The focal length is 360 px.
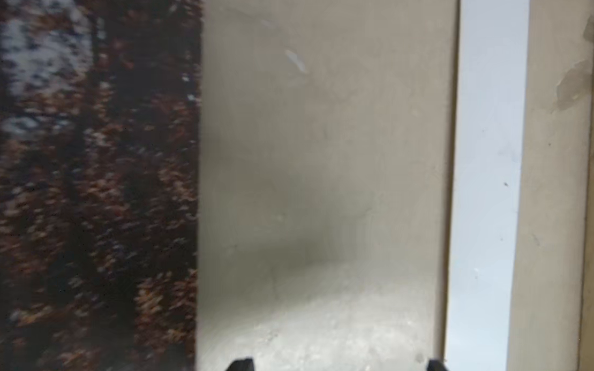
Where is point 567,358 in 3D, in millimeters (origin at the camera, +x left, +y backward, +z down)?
(-125, -154, 75)

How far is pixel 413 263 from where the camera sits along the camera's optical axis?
0.134 meters

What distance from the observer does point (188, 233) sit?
4.70 inches

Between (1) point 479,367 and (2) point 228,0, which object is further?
(1) point 479,367

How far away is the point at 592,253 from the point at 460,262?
6.6cm

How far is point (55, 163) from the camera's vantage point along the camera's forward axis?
0.111 m

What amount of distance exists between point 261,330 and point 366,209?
54mm

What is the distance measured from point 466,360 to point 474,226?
0.053 meters

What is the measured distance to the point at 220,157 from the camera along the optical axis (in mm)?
118

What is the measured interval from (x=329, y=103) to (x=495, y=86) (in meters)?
0.068

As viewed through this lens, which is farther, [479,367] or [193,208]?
[479,367]

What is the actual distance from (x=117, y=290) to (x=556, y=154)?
0.171 metres

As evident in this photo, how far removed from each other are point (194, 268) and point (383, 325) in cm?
7.2

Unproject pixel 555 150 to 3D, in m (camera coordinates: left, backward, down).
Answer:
(-0.110, -0.140, -0.014)

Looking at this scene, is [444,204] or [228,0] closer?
[228,0]

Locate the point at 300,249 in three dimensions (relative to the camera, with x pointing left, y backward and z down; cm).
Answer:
(-0.2, -12.6, 2.0)

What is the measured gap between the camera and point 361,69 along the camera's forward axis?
122 mm

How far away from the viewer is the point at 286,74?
0.388 feet

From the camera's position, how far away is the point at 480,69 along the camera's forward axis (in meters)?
0.130

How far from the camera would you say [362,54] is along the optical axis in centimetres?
12.2

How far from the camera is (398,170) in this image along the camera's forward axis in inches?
5.08
